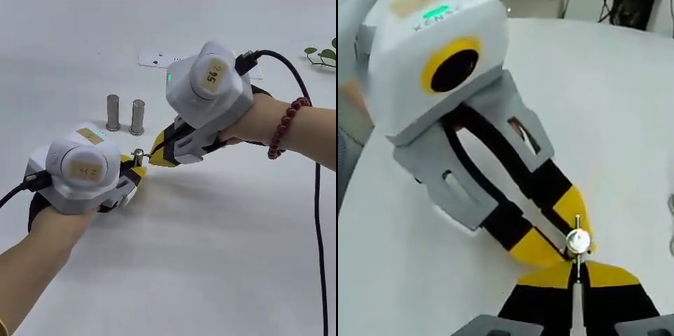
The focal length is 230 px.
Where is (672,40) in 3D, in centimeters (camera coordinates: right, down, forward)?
(34.4, -28.8, 33.4)

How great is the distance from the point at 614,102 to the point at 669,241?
0.17 metres

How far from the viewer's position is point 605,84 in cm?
26.0

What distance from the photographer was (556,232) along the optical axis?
172 mm

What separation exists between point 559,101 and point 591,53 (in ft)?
0.44

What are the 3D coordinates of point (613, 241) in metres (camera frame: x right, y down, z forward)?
(0.083, 0.061, 0.160)

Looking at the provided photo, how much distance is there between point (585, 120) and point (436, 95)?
183mm

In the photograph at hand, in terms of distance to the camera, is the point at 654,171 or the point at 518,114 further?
the point at 654,171

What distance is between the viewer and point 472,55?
80 millimetres

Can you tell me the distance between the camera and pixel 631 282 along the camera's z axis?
0.238 ft

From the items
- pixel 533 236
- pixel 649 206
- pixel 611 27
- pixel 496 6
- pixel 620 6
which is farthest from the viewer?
pixel 620 6

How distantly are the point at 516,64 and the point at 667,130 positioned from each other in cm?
22.3

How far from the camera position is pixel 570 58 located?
298 millimetres

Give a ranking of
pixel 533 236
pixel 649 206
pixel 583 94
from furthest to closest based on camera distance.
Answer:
pixel 583 94, pixel 649 206, pixel 533 236

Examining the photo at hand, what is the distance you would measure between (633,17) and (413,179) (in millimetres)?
2270

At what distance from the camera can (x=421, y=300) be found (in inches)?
6.14

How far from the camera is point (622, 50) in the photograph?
1.011 feet

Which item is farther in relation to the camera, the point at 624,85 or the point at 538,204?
the point at 624,85

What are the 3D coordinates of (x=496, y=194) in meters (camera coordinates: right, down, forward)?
(-0.006, 0.015, 0.129)

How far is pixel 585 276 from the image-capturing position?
0.09 metres

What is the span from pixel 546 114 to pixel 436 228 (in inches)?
6.39

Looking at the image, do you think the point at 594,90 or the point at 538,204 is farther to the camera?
the point at 594,90

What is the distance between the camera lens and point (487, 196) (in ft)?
0.40
